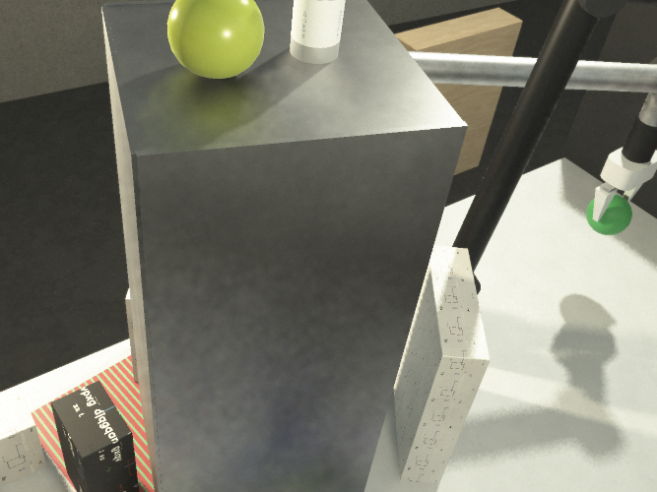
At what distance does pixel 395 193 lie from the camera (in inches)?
23.85

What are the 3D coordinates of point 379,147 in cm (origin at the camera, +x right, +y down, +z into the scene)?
(3.9, -7.6, 56.7)

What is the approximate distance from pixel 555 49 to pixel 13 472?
859 millimetres

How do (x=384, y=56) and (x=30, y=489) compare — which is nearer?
(x=384, y=56)

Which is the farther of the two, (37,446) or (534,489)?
(534,489)

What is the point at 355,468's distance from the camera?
903 mm

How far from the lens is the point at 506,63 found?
3.329 feet

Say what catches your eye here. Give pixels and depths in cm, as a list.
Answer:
- box (96, 442): 83.1 cm
- ball (611, 216): 125.2 cm

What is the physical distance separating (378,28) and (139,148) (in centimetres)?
29.1

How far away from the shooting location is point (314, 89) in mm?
598

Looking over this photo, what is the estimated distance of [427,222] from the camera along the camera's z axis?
64.2 centimetres

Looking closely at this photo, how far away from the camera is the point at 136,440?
1.021 meters

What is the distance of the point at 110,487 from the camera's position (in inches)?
34.91

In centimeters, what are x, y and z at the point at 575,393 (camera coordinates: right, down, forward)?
(39.0, 23.3, 118.0)

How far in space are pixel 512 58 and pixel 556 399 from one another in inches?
20.79

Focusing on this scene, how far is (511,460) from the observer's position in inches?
42.24

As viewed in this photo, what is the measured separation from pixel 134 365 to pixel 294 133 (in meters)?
0.638

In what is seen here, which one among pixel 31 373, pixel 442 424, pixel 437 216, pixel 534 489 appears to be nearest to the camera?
pixel 437 216
